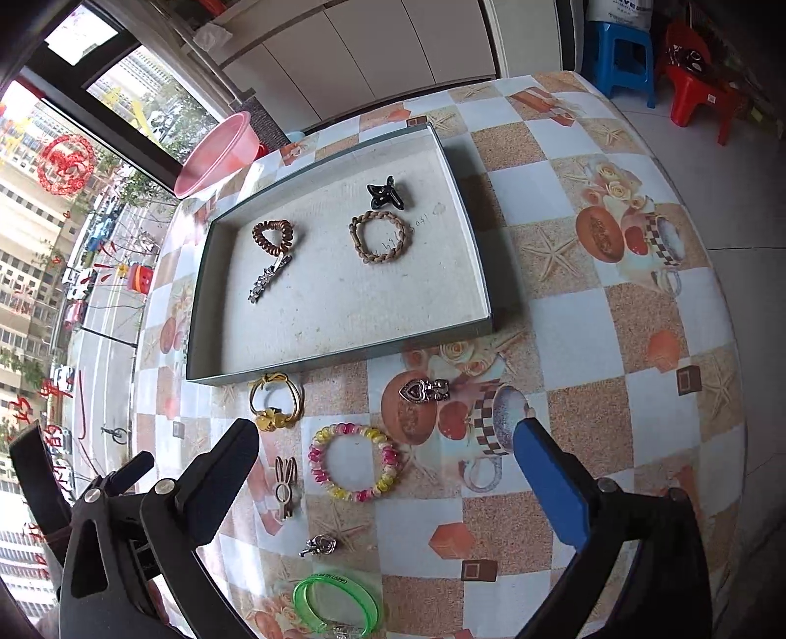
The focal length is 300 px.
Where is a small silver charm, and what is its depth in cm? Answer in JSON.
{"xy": [418, 391], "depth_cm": 20.7}
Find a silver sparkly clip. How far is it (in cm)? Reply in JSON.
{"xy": [285, 258], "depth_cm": 28.4}
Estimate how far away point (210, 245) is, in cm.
31.8
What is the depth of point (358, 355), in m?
0.215
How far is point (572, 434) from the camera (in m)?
0.163
